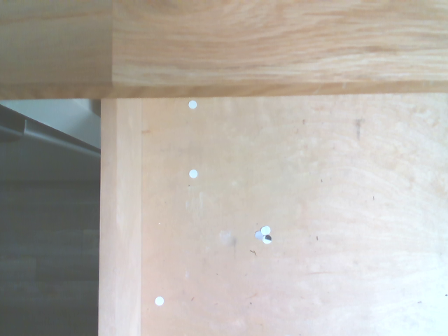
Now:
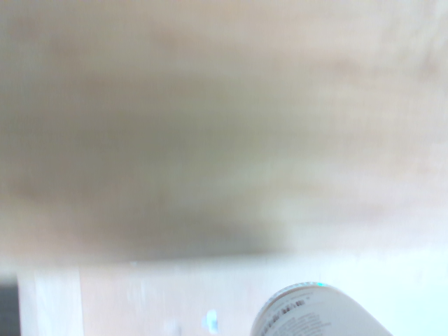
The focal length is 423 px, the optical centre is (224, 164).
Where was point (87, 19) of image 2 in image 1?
out of view
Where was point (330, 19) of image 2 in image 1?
out of view
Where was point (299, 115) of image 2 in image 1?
out of view
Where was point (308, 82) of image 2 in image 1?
out of view
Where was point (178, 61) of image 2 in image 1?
out of view
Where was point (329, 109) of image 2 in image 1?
out of view
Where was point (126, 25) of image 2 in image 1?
out of view
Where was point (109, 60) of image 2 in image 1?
out of view
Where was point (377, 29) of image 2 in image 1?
out of view
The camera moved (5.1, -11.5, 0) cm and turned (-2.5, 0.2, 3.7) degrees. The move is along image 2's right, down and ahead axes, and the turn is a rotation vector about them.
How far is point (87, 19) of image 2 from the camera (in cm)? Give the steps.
Same point in image 1: out of view, so can't triangulate
Depth by eye ≈ 21.3 cm
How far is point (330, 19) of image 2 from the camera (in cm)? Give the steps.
Same point in image 1: out of view, so can't triangulate
Depth by eye ≈ 21.2 cm
